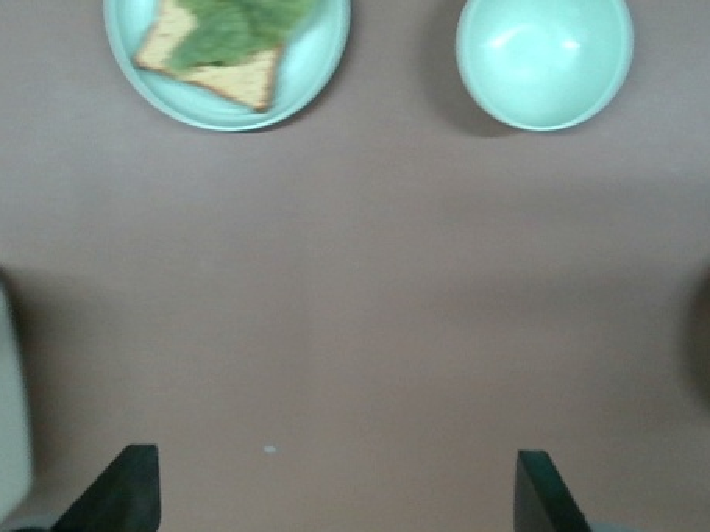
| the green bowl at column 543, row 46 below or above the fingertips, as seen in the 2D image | above |
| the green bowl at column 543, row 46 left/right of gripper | right |
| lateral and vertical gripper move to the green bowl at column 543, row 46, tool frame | right 6.0 in / up 8.2 in |
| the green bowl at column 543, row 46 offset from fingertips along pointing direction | 14.5 in |
